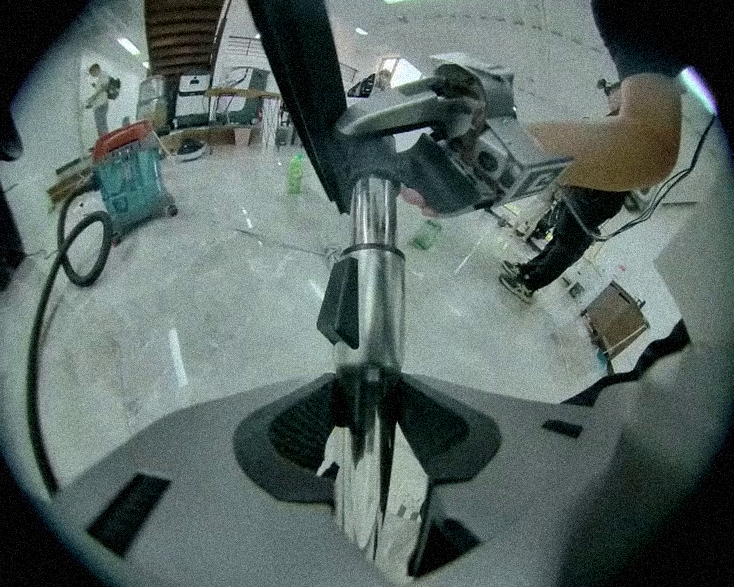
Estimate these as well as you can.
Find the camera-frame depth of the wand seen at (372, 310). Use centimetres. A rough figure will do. Its depth is about 9 cm.
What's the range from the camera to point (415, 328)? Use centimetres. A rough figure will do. 52 cm from the camera.
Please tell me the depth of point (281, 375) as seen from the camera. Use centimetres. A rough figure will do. Approximately 32 cm.
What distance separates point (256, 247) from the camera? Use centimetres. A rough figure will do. Approximately 54 cm.
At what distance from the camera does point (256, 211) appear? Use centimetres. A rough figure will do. 69 cm, roughly.
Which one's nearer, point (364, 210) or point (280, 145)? Point (364, 210) is nearer.
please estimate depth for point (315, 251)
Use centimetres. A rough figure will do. Somewhere near 62 cm.
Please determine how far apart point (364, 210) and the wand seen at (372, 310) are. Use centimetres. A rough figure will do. 6 cm or so.
